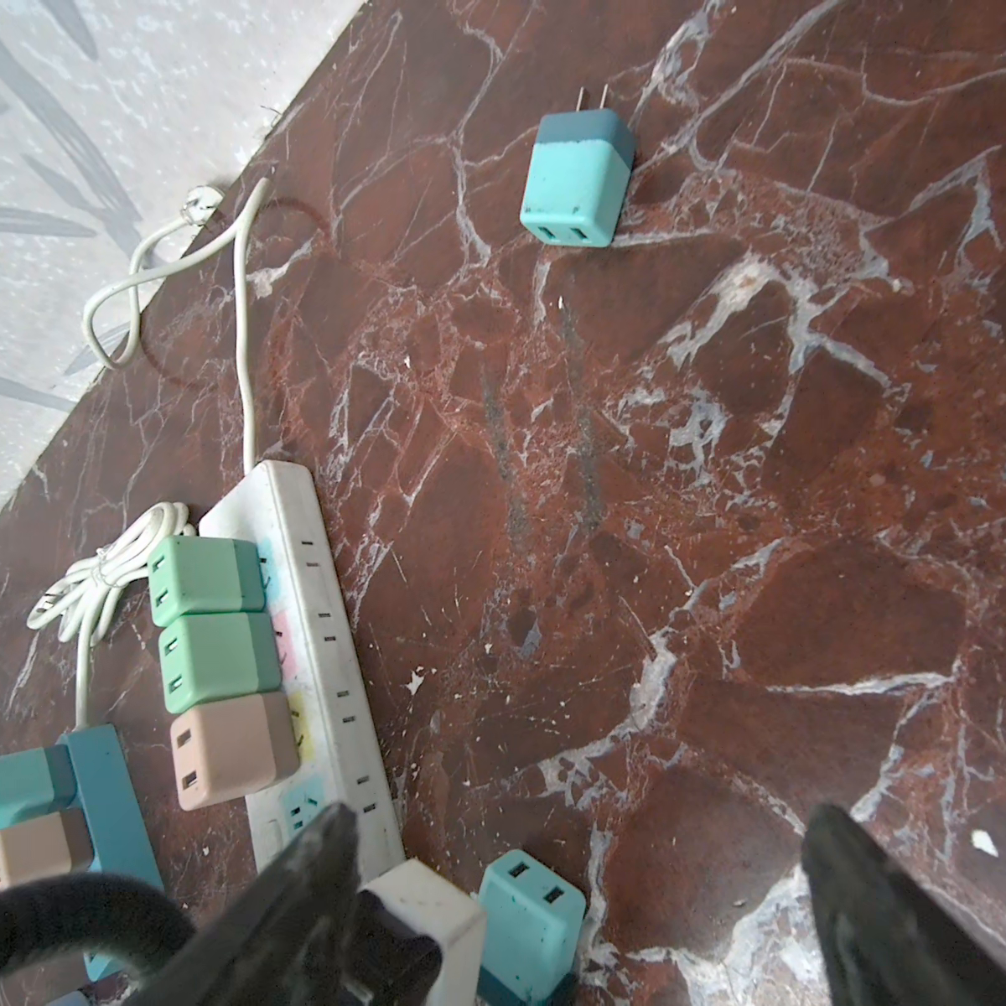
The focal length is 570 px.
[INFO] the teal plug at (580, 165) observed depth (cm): 24.4
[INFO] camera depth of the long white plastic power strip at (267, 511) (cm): 32.6
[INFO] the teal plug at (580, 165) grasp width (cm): 4.5
